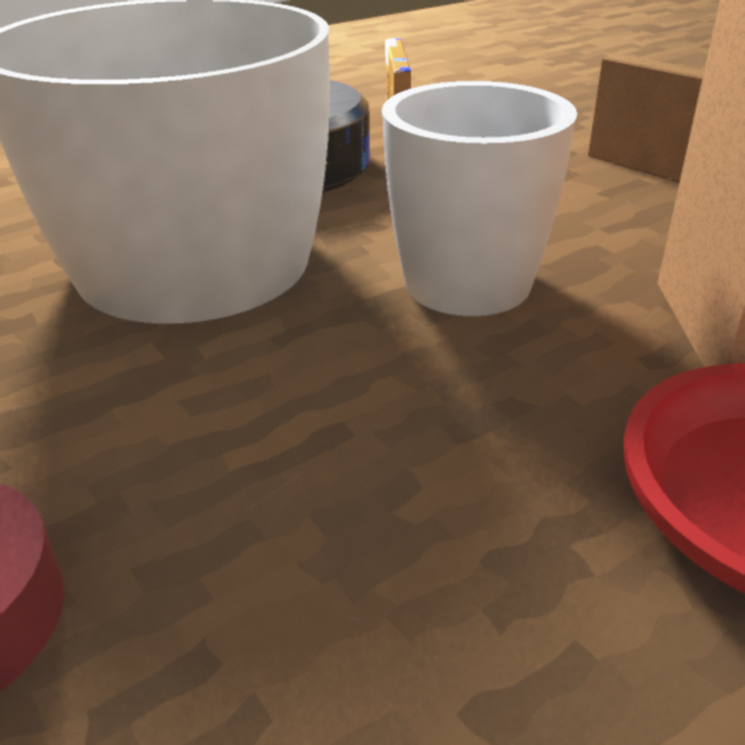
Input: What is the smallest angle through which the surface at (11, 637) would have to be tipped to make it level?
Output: Around 90°
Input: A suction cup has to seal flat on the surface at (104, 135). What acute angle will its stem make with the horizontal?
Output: Around 3°
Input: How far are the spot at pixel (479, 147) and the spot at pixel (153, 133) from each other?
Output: Around 10 cm
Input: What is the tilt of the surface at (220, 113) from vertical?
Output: Around 1°
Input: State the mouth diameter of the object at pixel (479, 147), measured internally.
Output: Around 6 cm
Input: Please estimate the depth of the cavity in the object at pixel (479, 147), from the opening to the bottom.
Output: Around 6 cm
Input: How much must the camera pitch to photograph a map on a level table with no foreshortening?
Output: Around 54°
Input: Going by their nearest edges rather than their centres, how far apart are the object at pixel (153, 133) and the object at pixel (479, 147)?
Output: Around 2 cm
